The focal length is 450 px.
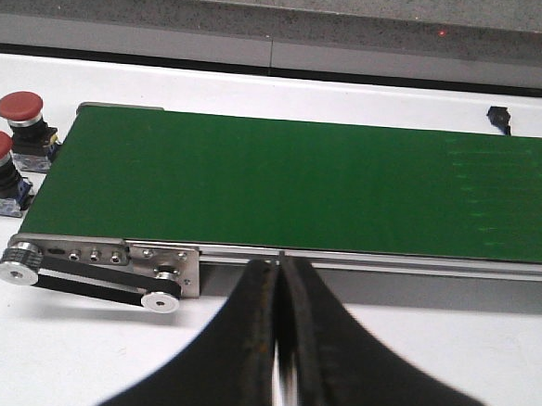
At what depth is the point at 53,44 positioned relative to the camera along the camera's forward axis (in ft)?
1.912

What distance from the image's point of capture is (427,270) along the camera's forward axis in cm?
34.5

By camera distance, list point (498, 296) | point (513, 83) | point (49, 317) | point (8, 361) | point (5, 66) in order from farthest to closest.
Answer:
1. point (513, 83)
2. point (5, 66)
3. point (498, 296)
4. point (49, 317)
5. point (8, 361)

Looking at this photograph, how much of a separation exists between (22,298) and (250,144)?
22.1 centimetres

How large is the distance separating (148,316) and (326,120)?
307 millimetres

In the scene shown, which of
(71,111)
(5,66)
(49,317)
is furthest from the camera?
(5,66)

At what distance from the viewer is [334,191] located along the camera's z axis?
373mm

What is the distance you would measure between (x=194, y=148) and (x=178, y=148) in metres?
0.013

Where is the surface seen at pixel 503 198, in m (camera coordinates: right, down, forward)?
(0.194, -0.004, 0.381)

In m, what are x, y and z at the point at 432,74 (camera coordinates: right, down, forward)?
(0.213, -0.170, 0.596)

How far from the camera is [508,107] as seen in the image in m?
0.590

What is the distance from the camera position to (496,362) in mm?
360

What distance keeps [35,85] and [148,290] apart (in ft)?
1.163

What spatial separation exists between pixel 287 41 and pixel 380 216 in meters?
0.302

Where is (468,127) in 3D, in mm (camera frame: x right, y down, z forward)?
(242, -93, 556)

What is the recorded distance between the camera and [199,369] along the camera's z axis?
6.8cm

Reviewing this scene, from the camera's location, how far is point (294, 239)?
338mm

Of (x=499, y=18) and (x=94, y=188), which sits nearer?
(x=94, y=188)

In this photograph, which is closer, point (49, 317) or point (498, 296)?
point (49, 317)

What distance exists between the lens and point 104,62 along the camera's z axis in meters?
0.589

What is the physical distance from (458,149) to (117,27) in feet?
1.382

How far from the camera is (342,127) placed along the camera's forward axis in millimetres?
429

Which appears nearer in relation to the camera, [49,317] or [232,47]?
[49,317]
